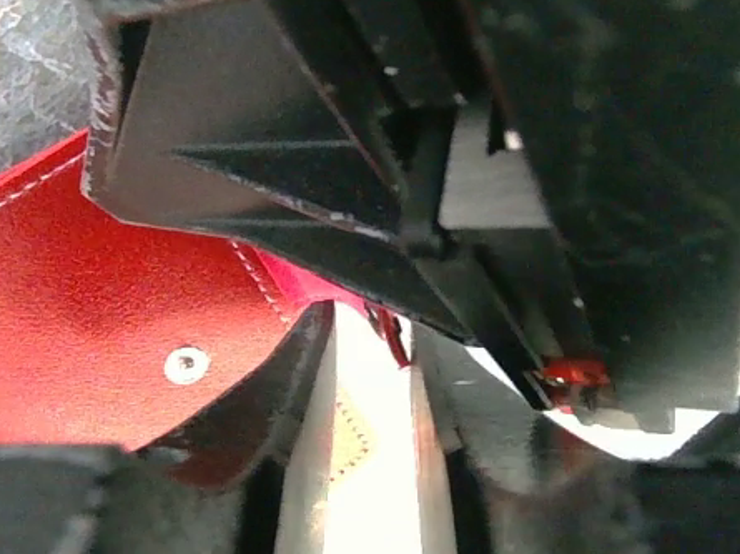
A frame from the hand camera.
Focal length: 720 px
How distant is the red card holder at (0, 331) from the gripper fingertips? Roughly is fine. roughly 0.07 m
